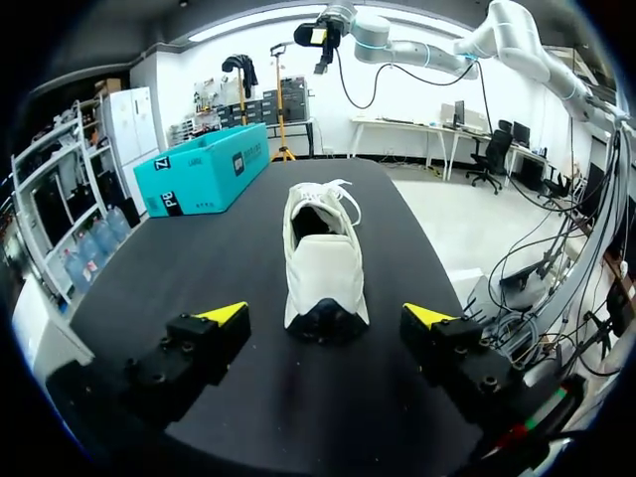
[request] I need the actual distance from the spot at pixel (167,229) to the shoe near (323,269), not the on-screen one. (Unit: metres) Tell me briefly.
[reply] Estimated: 0.446 m.
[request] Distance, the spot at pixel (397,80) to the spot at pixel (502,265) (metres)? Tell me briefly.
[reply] About 2.962 m apart.
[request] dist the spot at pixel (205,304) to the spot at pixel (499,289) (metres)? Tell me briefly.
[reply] Roughly 1.046 m.
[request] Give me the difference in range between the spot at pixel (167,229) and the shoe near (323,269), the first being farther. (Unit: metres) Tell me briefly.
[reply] The spot at pixel (167,229) is farther by 0.241 m.
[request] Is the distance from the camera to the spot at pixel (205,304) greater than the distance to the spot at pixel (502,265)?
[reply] nope
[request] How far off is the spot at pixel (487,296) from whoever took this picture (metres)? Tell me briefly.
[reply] Its depth is about 0.690 m.
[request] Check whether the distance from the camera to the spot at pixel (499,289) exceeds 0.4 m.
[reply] yep
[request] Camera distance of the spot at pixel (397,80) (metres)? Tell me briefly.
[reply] Roughly 2.406 m from the viewpoint.
